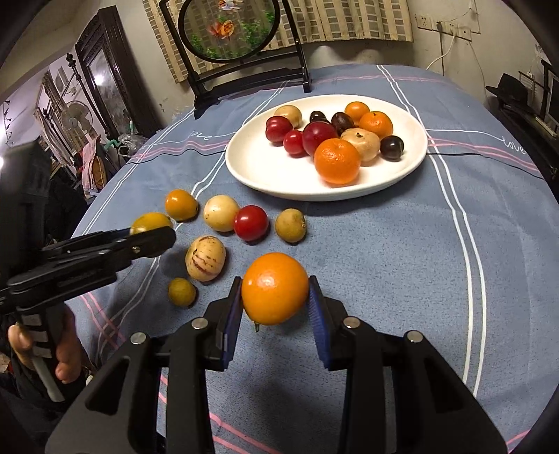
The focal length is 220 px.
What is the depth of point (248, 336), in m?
0.141
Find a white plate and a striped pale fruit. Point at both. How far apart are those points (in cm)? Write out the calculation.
White plate: pixel (258, 167), depth ≈ 26.2 cm
Striped pale fruit: pixel (205, 257), depth ≈ 16.7 cm
Offset across the image ≈ 10.6 cm
Depth offset = 26.2 - 16.7 = 9.5 cm
Distance = sqrt(offset across the image^2 + depth offset^2) = sqrt(10.6^2 + 9.5^2) = 14.2 cm
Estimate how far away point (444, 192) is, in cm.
16.8
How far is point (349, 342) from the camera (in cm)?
6.8
